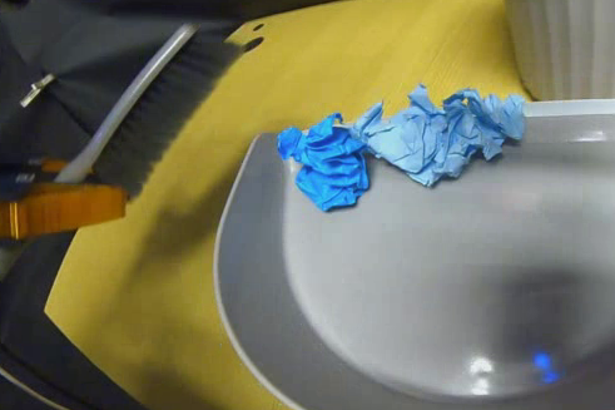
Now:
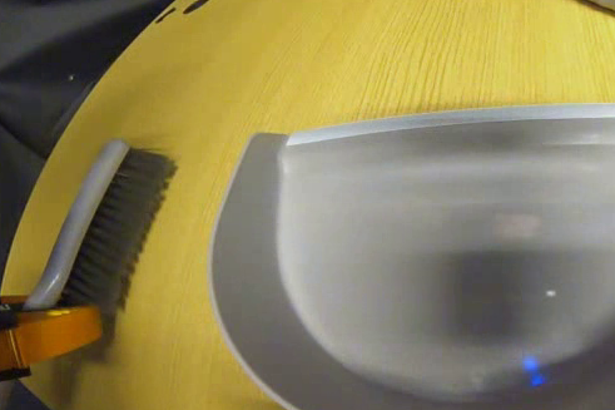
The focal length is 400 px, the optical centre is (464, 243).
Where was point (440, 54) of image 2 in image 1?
hidden
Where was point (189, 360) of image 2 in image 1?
hidden
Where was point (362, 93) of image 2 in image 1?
hidden
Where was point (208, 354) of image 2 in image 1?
hidden
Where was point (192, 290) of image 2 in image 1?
hidden
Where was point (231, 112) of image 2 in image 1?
hidden
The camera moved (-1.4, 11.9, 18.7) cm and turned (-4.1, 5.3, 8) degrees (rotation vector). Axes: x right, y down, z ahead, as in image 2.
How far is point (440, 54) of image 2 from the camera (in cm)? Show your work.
Match in image 1: hidden, so can't triangulate
Depth by eye ~ 22.8 cm
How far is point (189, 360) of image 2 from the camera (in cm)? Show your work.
Match in image 1: hidden, so can't triangulate
Depth by eye ~ 16.6 cm
